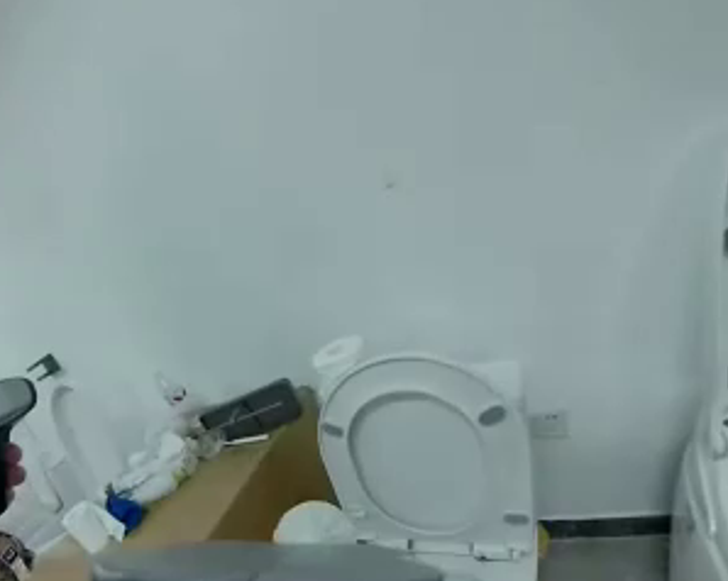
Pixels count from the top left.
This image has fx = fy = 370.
1. Identify whichever of the spot at pixel <94, 247> and the spot at pixel <458, 267> lies farther from the camera. Use a full sentence.
Between the spot at pixel <94, 247> and the spot at pixel <458, 267>, the more distant from the lens is the spot at pixel <94, 247>.
2. Which is nearer to the camera, would you say: the spot at pixel <455, 203> or the spot at pixel <20, 225>? Use a full sentence.
Of the two, the spot at pixel <455, 203> and the spot at pixel <20, 225>, the one nearest the camera is the spot at pixel <455, 203>.
3. Please report the distance between the lens and the spot at pixel <616, 203>. Round it. Use a full sentence.
The z-distance from the camera to the spot at pixel <616, 203> is 64 centimeters.
4. Tell which is farther away: the spot at pixel <177, 330> or the spot at pixel <445, 491>. Use a full sentence.
Of the spot at pixel <177, 330> and the spot at pixel <445, 491>, the more remote from the camera is the spot at pixel <177, 330>.
